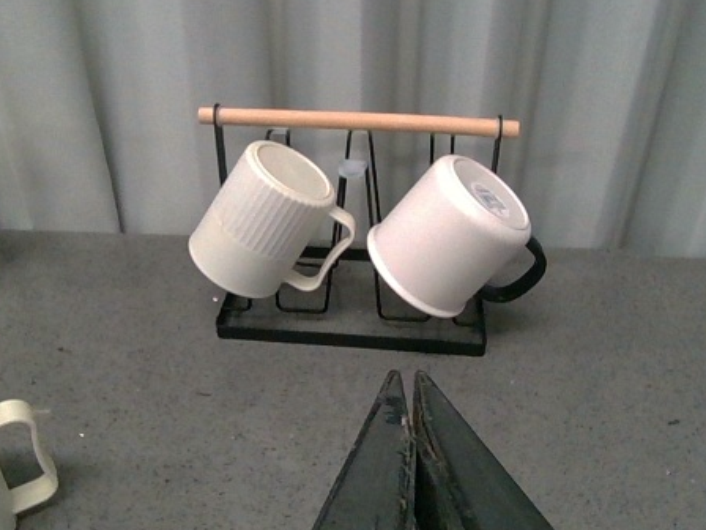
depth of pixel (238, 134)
Approximately 51.9 centimetres.
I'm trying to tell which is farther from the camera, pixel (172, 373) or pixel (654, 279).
Pixel (654, 279).
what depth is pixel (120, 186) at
Approximately 65.7 centimetres.
